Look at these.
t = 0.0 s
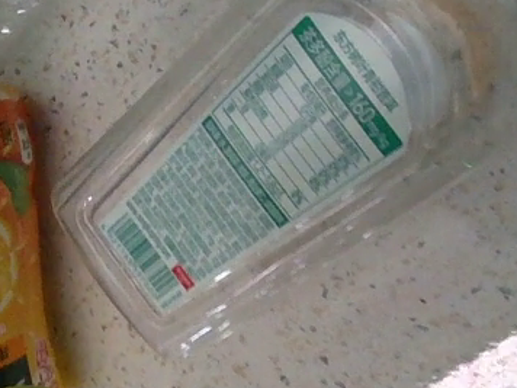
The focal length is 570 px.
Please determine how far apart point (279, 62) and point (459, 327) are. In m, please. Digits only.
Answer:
0.100
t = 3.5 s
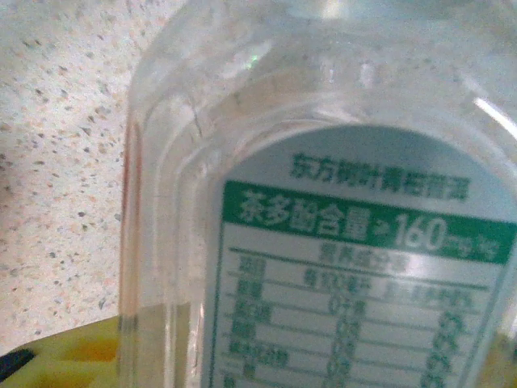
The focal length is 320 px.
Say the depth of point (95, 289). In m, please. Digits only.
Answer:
0.128
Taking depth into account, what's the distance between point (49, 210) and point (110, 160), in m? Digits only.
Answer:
0.032
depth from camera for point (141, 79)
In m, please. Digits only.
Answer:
0.116
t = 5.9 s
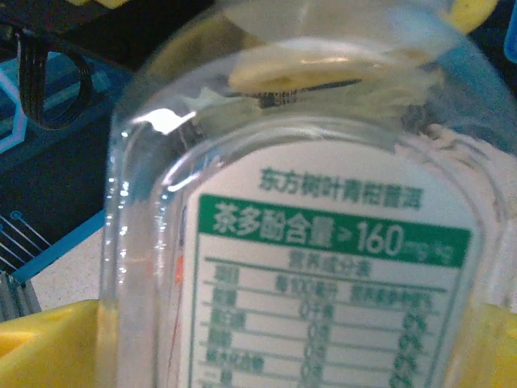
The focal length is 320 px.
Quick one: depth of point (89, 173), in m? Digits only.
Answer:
0.669
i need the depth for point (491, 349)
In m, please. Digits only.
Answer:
0.067
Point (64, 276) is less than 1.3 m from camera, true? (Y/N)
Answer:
Y
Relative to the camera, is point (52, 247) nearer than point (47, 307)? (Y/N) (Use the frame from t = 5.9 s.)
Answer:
N
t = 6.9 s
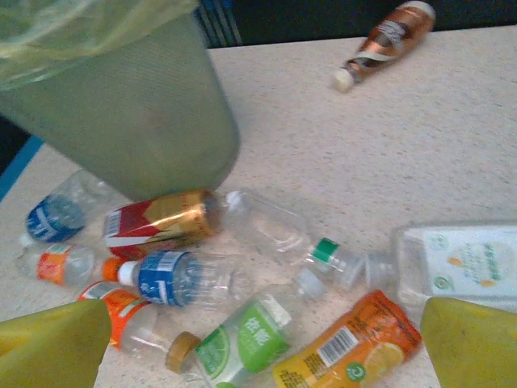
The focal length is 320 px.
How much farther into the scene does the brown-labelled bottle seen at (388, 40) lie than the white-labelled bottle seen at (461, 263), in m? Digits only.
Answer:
0.177
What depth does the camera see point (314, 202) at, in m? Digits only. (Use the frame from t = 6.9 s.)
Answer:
0.409
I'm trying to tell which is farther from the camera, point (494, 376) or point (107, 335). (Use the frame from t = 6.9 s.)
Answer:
point (107, 335)
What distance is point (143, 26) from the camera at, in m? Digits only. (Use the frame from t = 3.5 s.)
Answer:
0.113
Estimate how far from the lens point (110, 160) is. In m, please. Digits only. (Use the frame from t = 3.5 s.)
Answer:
0.120
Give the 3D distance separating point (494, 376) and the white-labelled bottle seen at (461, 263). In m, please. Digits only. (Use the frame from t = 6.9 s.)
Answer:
0.251
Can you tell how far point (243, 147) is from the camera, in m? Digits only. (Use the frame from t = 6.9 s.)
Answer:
0.493
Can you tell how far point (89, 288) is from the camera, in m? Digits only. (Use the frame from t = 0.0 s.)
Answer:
0.224
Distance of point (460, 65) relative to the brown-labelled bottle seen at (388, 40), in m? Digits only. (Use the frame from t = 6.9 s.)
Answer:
0.111
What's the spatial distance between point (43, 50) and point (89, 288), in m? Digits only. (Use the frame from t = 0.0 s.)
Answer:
0.088
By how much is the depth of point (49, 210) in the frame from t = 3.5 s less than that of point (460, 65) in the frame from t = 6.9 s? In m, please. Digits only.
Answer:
0.331
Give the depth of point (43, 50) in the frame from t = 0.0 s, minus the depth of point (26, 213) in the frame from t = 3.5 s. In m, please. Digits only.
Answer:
0.084
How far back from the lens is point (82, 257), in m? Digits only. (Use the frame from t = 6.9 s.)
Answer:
0.412
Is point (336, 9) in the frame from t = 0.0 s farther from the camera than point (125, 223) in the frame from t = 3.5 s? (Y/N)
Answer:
N
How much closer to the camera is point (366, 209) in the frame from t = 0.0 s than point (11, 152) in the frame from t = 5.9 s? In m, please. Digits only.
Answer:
0.455
